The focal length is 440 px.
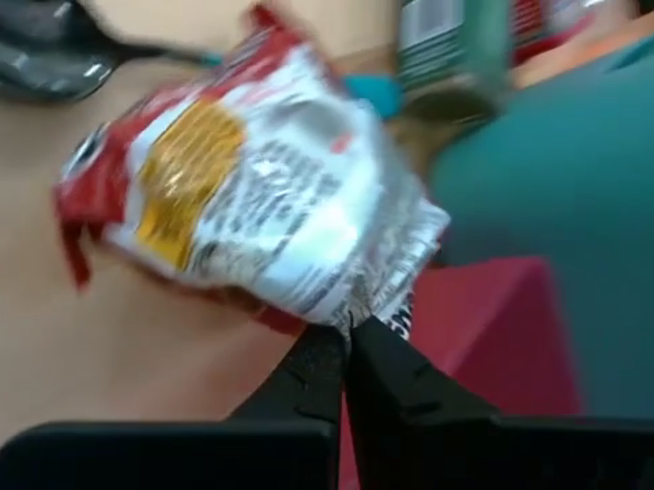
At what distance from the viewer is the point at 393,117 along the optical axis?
0.222 meters

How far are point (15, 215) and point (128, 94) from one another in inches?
1.99

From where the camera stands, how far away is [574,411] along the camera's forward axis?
0.216 meters

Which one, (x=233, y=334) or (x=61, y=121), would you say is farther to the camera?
(x=233, y=334)

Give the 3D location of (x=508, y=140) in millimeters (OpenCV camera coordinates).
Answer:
(82, -47, 206)

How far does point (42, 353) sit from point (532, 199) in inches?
7.44

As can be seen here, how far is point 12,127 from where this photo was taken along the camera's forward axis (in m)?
0.115

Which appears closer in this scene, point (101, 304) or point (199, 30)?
point (101, 304)

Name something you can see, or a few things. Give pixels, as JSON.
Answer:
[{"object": "crinkled foil snack packet", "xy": [251, 184]}]

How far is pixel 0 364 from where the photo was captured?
0.368 feet

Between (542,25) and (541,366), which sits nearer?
(541,366)

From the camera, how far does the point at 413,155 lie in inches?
9.16

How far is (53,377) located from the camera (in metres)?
0.121

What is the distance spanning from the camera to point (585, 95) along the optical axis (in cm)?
18.1

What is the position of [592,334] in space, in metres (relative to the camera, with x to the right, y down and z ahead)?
(0.112, 0.038, 0.194)

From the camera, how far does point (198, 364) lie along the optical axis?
151mm

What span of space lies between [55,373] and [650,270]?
200mm

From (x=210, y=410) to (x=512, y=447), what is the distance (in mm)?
138
